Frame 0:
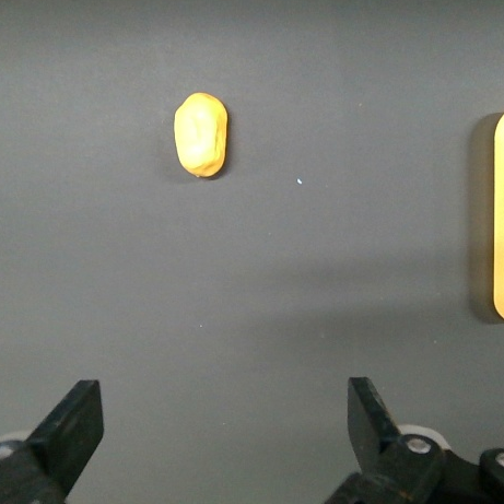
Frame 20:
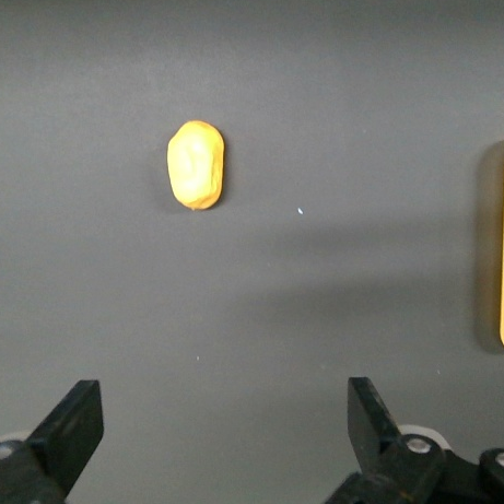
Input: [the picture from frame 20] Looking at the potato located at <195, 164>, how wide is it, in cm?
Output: 5.9 centimetres.
